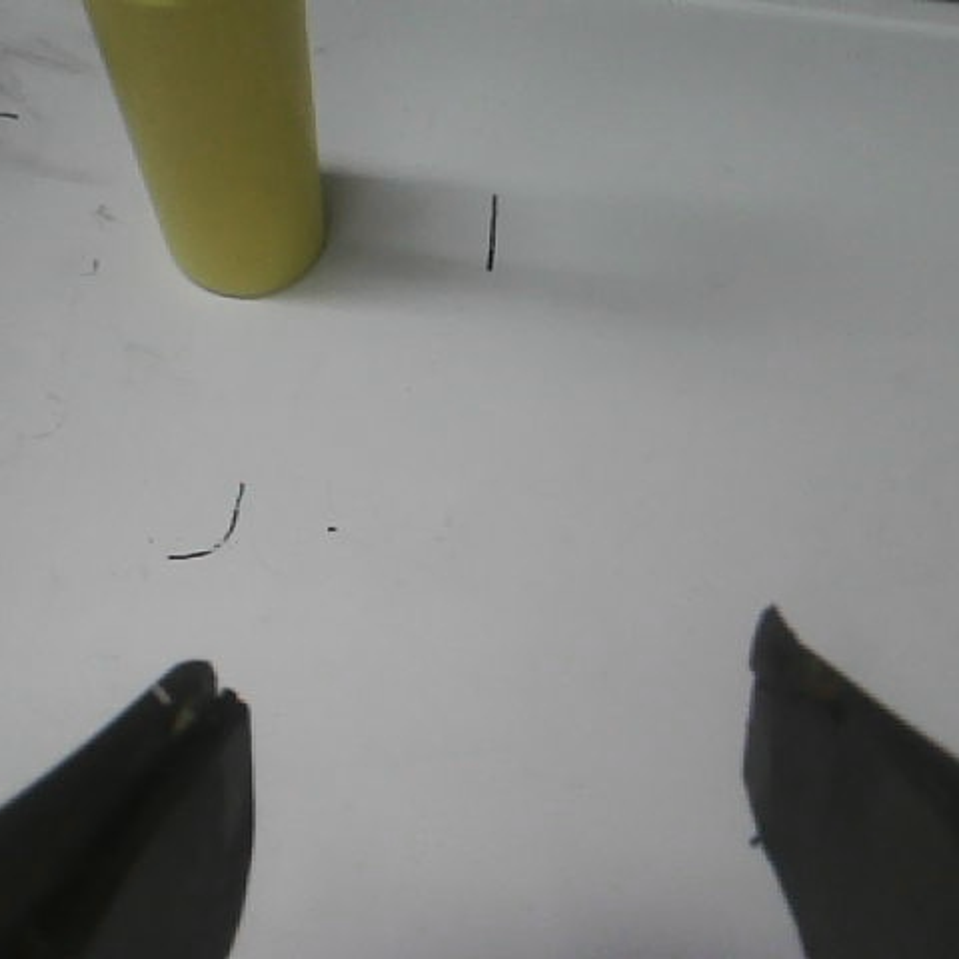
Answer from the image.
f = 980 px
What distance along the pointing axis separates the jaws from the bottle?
20.7 cm
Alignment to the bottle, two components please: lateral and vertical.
left: 8.0 cm and up: 7.4 cm
